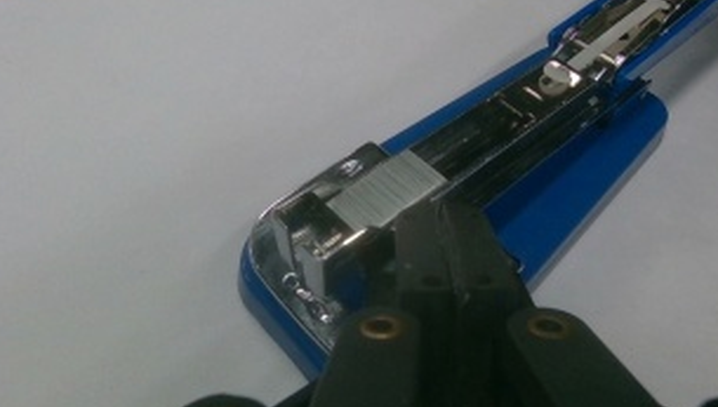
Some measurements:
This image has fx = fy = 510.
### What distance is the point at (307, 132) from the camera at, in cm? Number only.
16.4

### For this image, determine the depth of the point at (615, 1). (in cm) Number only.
15.0

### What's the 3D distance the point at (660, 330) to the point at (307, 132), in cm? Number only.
11.4

